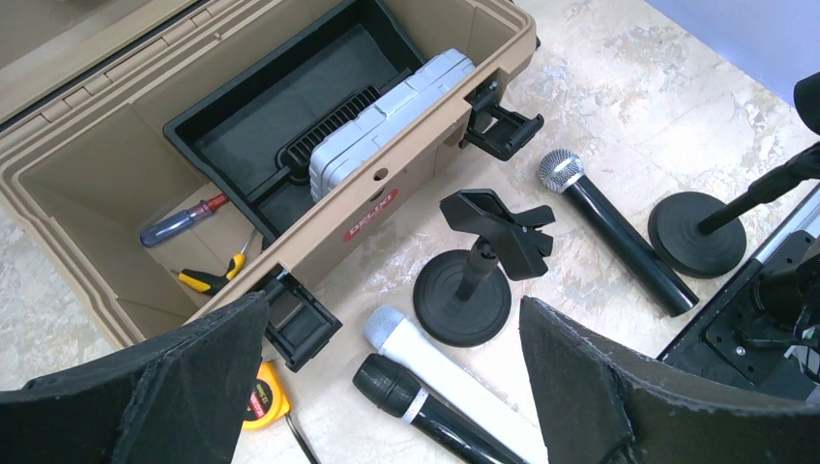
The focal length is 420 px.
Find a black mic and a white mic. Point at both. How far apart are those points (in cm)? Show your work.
Black mic: pixel (565, 179), depth ≈ 48.9 cm
White mic: pixel (394, 335), depth ≈ 41.5 cm
Gap across the image ≈ 25.8 cm
Depth gap = 48.9 − 41.5 = 7.4 cm
Straight-line distance = √(gap across the image² + depth gap²) = √(25.8² + 7.4²) = 26.8 cm
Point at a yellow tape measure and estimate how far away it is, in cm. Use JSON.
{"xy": [269, 405], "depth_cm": 41.3}
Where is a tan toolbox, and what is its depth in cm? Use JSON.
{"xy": [112, 63], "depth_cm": 35.9}
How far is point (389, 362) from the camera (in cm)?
41.6
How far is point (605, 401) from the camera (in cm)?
8.2
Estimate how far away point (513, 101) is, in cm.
57.3
